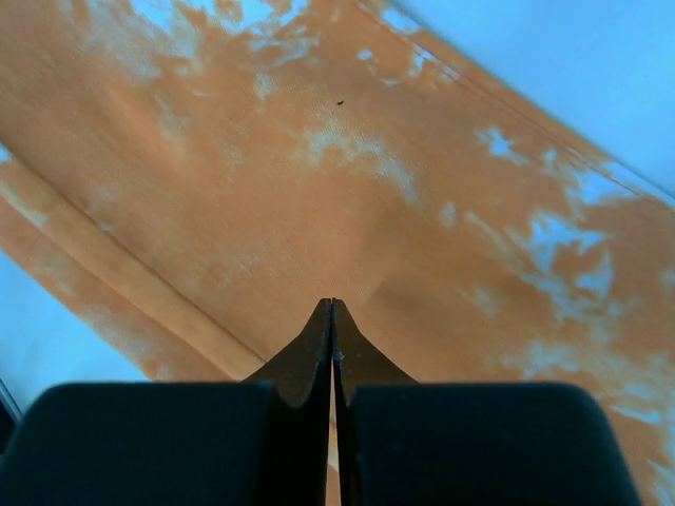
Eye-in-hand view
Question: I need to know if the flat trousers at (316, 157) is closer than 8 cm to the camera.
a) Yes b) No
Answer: b) No

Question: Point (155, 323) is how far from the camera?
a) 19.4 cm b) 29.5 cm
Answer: a) 19.4 cm

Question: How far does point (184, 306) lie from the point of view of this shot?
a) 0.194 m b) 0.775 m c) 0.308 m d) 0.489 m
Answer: a) 0.194 m

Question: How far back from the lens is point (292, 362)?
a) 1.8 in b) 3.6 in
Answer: b) 3.6 in

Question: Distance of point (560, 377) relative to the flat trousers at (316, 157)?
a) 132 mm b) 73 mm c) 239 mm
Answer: a) 132 mm

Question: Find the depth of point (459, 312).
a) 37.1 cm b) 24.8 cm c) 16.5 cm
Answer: c) 16.5 cm

